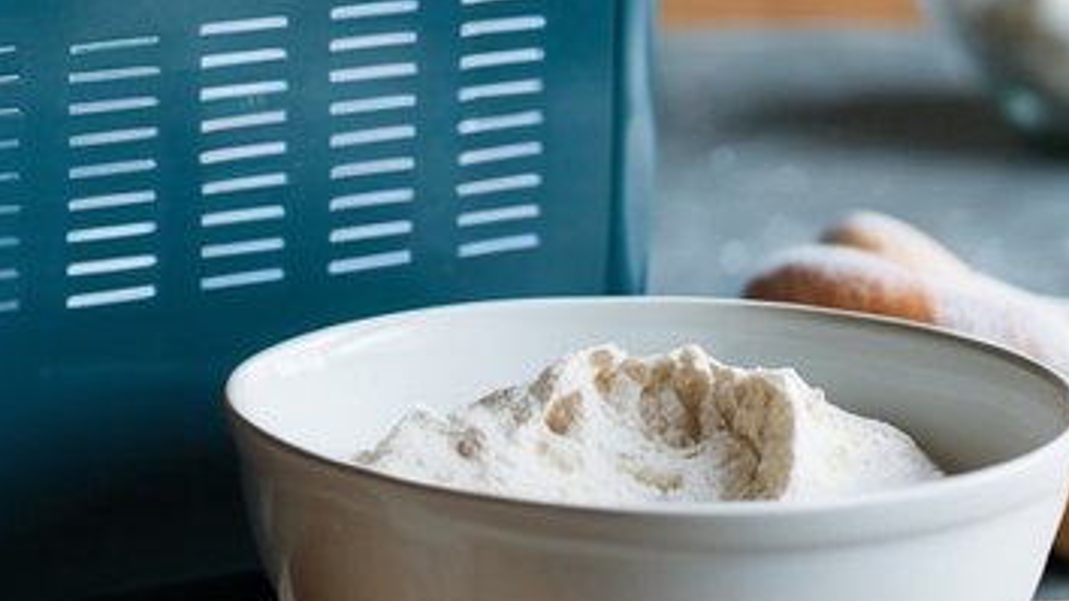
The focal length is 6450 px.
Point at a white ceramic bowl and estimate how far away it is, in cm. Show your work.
Position in the image: (650, 587)
Edge pixels: (264, 548), (1040, 563)
Span in pixels = sqrt((1040 - 264)**2 + (563 - 548)**2) = 776 px
Actual span ~ 15.6 cm
Depth = focal length * actual span / span in pixels = 6450 * 15.6 / 776 = 129.7 cm
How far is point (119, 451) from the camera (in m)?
1.444
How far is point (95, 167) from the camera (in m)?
1.438
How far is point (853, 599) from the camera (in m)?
1.280
